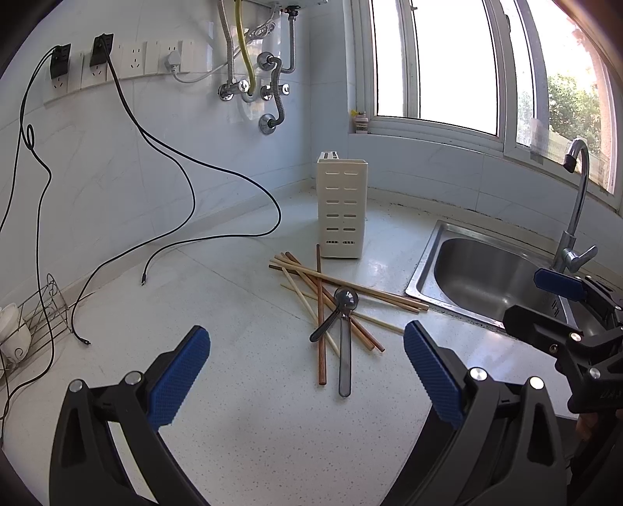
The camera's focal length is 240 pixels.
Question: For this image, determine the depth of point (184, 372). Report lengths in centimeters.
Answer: It's 7.8 centimeters away.

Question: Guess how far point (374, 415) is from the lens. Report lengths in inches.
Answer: It's 7.2 inches away.

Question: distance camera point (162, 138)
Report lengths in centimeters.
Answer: The camera is 38.9 centimeters from point (162, 138).

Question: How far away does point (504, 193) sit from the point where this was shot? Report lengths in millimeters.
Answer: The camera is 490 millimeters from point (504, 193).

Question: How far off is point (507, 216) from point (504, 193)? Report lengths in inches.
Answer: I'd say 2.8 inches.

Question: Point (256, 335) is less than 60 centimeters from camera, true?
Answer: yes

